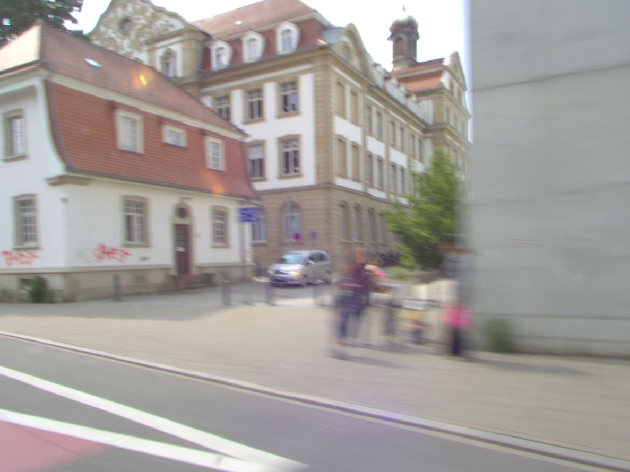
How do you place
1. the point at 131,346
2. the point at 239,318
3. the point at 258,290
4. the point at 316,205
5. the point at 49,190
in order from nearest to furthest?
the point at 131,346
the point at 239,318
the point at 49,190
the point at 258,290
the point at 316,205

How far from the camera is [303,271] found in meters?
23.4

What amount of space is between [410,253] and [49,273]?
17.9 metres

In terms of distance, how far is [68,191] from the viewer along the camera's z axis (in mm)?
18102

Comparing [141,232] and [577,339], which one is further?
[141,232]

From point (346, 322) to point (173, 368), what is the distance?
8.96 ft

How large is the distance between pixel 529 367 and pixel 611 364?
1.08 meters

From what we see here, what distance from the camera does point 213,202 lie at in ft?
82.8

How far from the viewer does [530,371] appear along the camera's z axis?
6.62 metres

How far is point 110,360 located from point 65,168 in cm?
1122

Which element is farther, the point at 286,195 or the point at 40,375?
the point at 286,195

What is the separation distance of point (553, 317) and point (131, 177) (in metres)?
16.5

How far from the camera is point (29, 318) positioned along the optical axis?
13823 millimetres

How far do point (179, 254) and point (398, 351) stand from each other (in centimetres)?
1694

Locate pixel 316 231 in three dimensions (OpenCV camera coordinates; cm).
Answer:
(5, -27, 3532)

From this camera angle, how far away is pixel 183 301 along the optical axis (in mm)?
16513

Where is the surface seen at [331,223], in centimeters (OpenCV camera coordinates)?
(117, -84, 3720)

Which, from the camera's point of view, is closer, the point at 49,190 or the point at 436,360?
the point at 436,360

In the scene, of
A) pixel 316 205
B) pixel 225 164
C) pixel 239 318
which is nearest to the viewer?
pixel 239 318

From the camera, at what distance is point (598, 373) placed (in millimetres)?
6446

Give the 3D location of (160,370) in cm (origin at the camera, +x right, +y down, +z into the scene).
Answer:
(-234, 195, 767)

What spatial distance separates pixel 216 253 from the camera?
83.1 feet

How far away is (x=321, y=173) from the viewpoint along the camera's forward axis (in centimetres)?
3732
